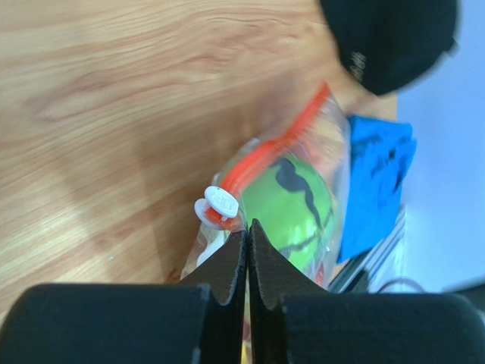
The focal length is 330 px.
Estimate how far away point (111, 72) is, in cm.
21.0
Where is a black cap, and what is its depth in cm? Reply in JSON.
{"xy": [394, 33], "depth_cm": 36.9}
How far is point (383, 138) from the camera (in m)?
0.52
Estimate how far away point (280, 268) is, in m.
0.09
